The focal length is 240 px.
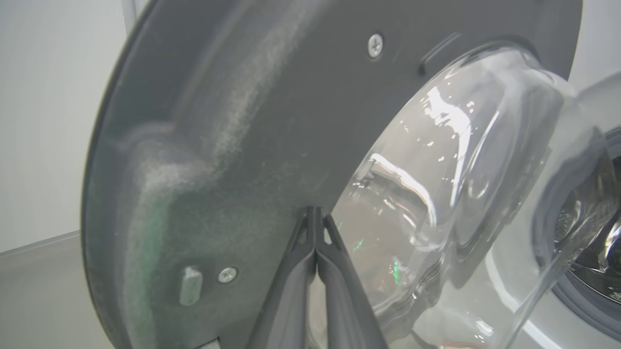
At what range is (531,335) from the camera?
368 mm

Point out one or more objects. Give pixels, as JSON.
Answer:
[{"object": "glass", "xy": [437, 194]}]

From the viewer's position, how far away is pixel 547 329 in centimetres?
36.2
